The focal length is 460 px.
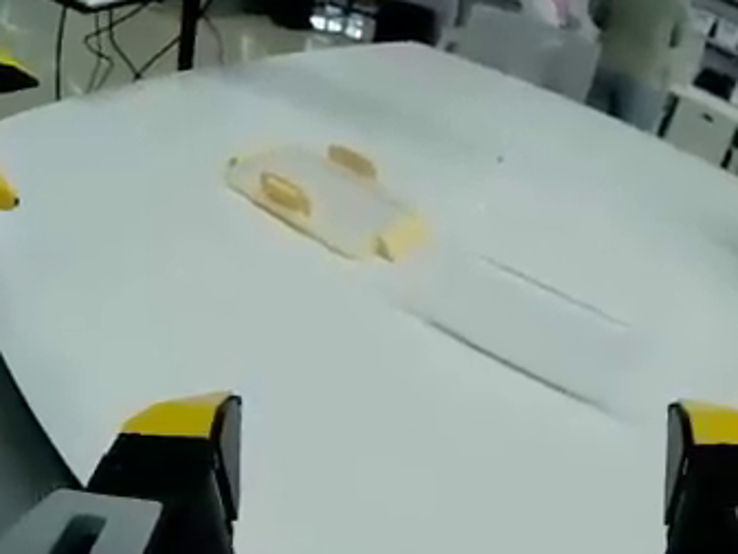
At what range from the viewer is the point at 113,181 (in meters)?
0.397

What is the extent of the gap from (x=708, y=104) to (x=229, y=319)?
10.040ft

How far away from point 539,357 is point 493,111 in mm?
596

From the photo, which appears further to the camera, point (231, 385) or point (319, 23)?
point (319, 23)

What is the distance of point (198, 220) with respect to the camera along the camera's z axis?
380mm

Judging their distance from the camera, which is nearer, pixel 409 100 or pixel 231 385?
pixel 231 385

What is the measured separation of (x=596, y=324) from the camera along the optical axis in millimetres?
362

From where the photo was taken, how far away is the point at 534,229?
1.538ft

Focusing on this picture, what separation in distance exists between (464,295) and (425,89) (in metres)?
0.582

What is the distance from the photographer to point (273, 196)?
1.308 feet

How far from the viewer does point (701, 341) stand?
1.171 ft

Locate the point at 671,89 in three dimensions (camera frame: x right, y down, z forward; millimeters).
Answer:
(1888, -1140, 2300)

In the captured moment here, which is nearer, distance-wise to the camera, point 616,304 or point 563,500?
point 563,500

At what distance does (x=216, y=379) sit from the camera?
0.870 ft

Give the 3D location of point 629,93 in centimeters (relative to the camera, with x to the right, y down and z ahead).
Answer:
(139.0, -96.1, 207.3)

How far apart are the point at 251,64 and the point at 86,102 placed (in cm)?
32.5

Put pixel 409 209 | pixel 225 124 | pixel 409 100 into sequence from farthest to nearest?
pixel 409 100, pixel 225 124, pixel 409 209

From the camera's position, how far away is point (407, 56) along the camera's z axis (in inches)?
40.83

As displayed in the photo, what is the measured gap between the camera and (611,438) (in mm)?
269

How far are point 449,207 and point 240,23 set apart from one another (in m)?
5.051

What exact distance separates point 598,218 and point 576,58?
104.4 cm

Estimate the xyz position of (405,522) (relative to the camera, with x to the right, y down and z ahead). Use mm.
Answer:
(14, 127, 216)

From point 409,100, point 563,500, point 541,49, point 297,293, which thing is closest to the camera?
point 563,500
